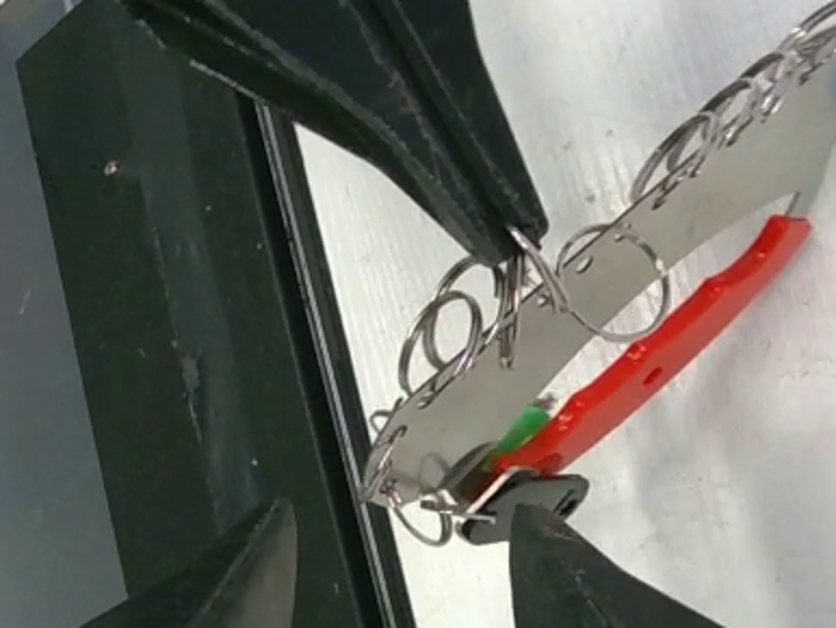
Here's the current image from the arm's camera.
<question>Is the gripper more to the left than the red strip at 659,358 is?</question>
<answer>yes</answer>
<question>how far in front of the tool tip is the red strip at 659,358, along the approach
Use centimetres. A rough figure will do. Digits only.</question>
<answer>7</answer>
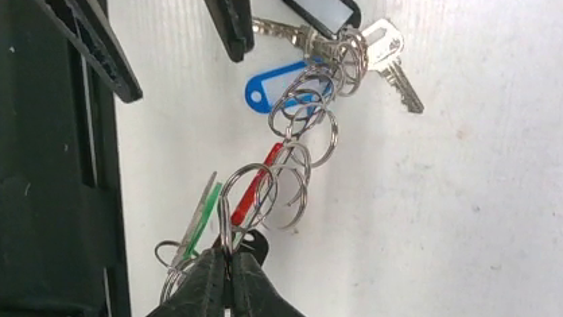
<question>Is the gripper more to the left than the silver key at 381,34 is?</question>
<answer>yes</answer>
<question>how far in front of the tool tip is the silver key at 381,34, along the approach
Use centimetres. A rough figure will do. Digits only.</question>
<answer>15</answer>
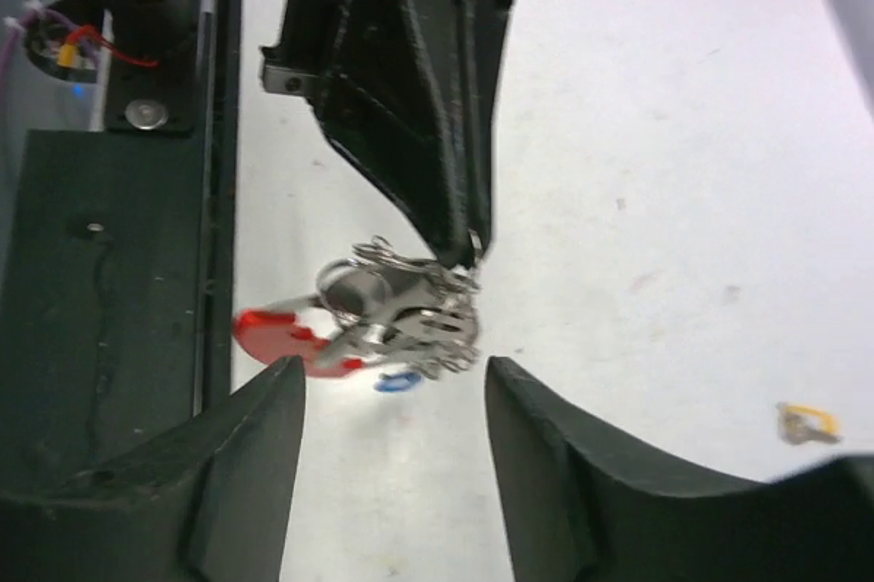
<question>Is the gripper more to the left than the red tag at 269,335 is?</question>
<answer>no</answer>
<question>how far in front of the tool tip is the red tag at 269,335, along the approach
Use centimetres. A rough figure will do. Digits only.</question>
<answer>5</answer>
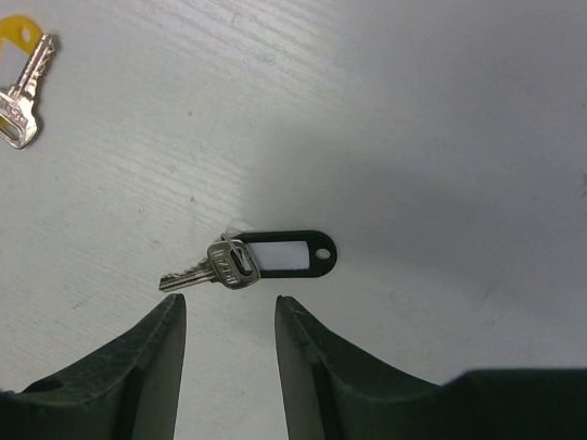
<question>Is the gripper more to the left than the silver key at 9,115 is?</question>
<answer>no</answer>
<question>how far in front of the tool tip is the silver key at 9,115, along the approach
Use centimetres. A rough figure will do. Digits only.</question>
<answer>8</answer>
